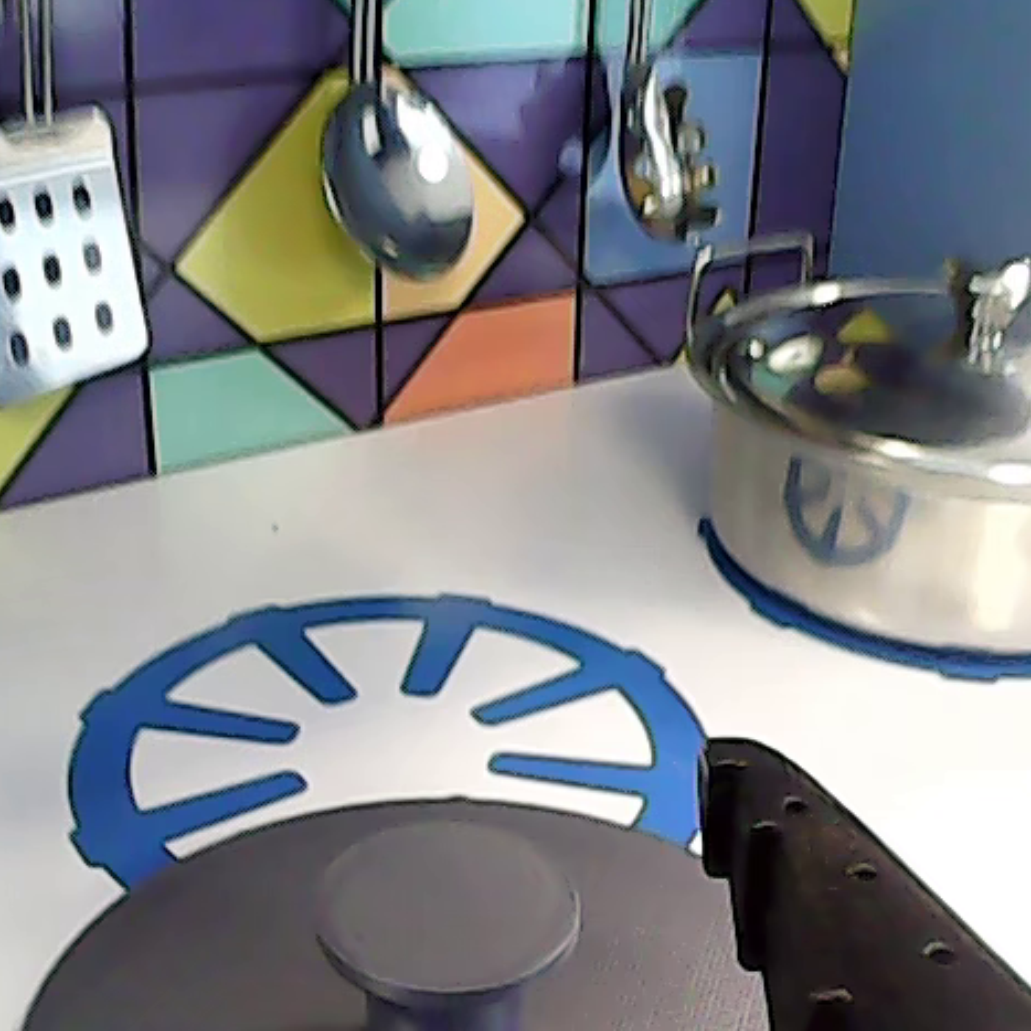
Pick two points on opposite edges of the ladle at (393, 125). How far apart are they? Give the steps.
Physical span ≈ 2.7 cm
Endpoints: (323, 157), (436, 106)
Span in pixels = √((436 - 323)² + (157 - 106)²) = 124 px
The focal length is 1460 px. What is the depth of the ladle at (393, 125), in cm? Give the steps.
Depth = focal length × physical span / span in pixels = 1460 × 2.7 / 124 = 31.8 cm
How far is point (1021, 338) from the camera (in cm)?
28.8
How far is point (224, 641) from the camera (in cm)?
25.4
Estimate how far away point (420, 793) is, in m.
0.21
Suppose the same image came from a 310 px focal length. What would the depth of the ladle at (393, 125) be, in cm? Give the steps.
Depth = focal length × physical span / span in pixels = 310 × 2.7 / 124 = 6.8 cm
